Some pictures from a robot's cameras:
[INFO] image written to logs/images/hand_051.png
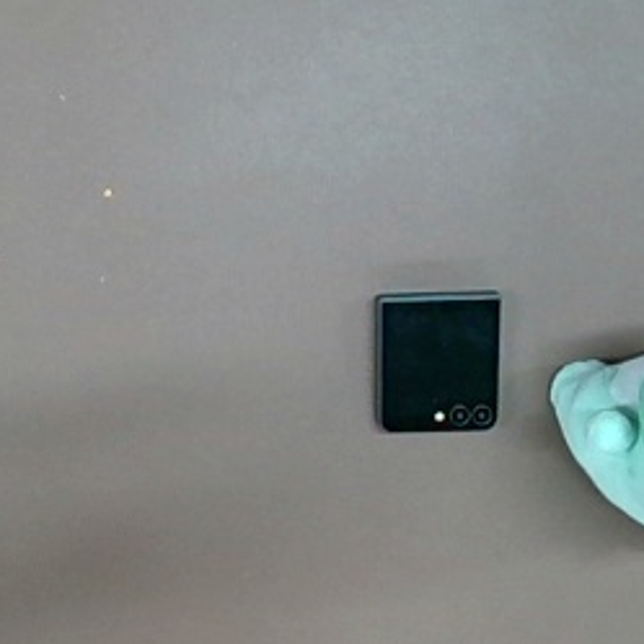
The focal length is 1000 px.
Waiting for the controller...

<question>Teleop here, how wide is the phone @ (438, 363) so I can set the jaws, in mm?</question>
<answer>72 mm</answer>
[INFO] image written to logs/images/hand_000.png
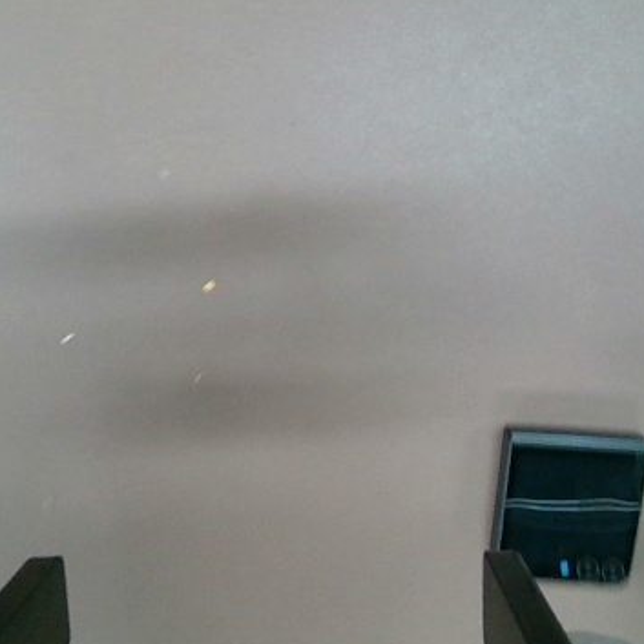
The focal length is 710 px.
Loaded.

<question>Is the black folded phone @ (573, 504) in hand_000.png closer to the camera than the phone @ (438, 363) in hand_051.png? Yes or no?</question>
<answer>yes</answer>
